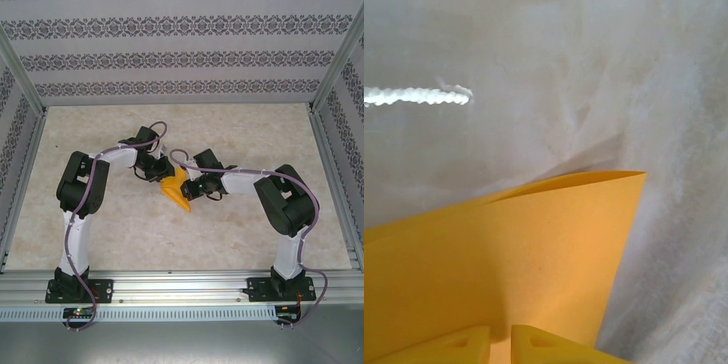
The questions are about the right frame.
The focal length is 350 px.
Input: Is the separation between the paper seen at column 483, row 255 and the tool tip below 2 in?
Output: yes
